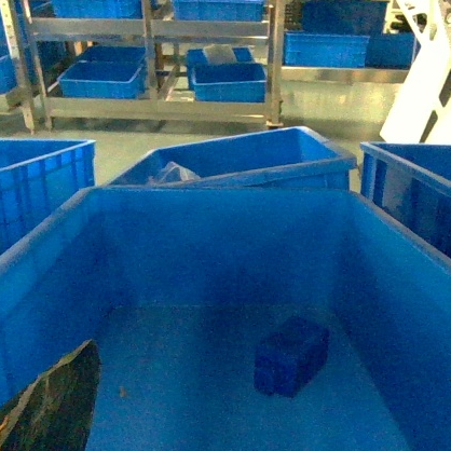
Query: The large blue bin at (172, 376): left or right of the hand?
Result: left
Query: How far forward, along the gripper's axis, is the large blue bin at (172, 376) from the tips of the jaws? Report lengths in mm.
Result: ~253 millimetres
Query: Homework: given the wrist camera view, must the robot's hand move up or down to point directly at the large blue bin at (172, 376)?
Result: down
